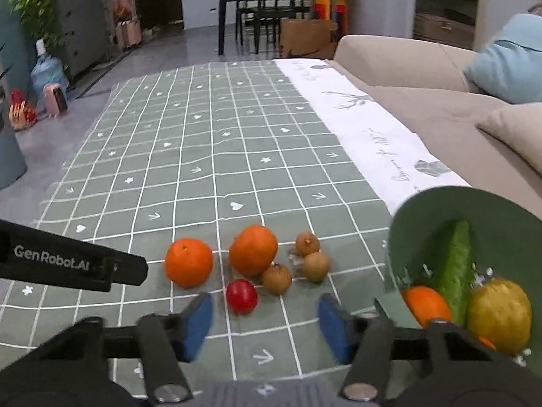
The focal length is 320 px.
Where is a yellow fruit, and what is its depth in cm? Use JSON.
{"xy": [499, 314], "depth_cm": 19.0}
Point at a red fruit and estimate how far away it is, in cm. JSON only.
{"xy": [241, 296], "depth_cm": 25.9}
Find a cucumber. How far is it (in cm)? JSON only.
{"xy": [454, 265], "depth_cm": 23.2}
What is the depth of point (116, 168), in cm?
45.6
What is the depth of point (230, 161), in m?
0.452
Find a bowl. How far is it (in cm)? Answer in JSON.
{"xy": [530, 226], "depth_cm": 23.4}
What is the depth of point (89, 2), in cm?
244.9
